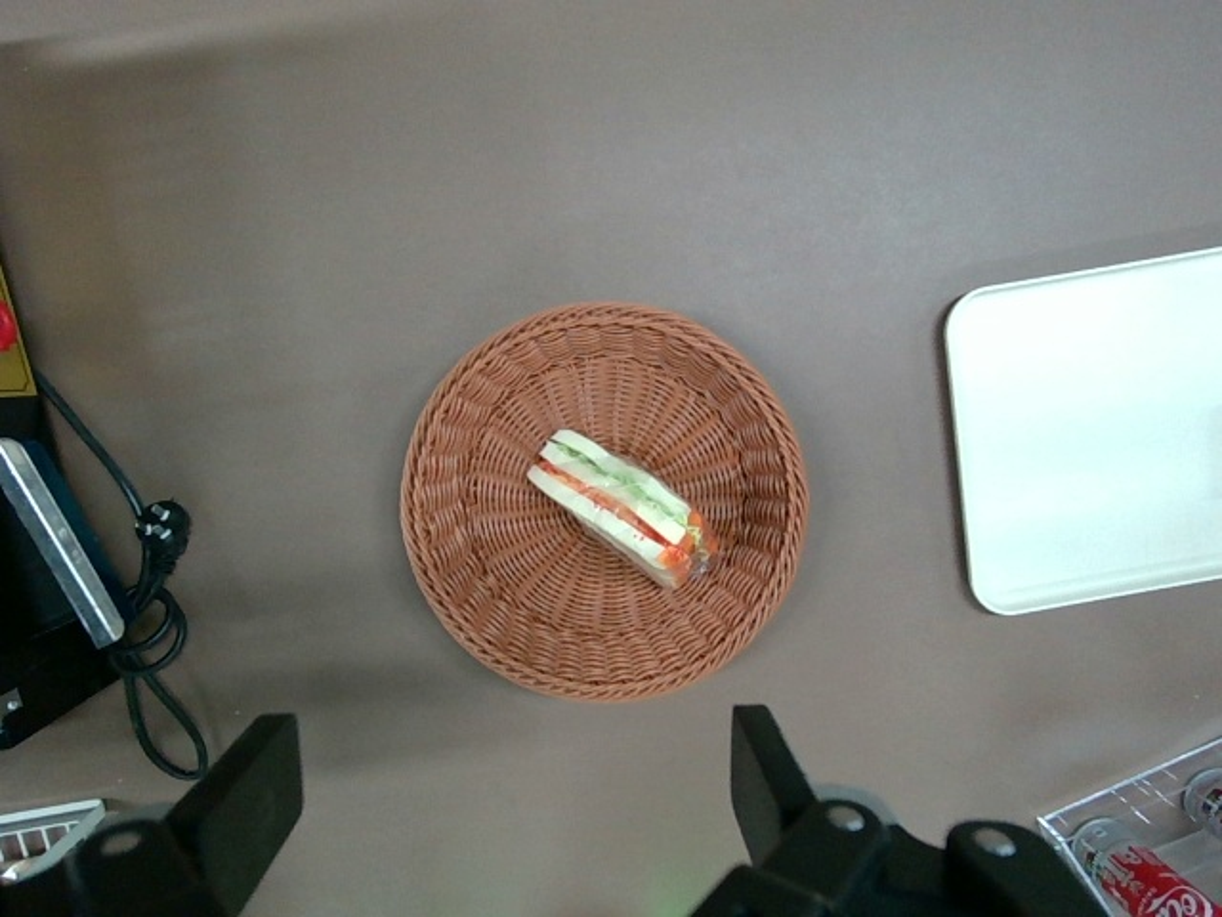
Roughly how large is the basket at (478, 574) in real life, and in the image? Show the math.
True size ≈ 29.7 cm
Opposite edges: (400, 502), (808, 502)
Apparent size = 808 - 400 = 408 px
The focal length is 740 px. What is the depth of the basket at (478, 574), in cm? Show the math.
Distance = focal length · true size / apparent size = 740 · 29.7 / 408 = 53.9 cm
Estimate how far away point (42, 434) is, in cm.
56.9
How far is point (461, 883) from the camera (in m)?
0.63
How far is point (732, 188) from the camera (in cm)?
56.4
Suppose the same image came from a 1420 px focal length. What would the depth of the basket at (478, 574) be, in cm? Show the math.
Distance = focal length · true size / apparent size = 1420 · 29.7 / 408 = 103.4 cm
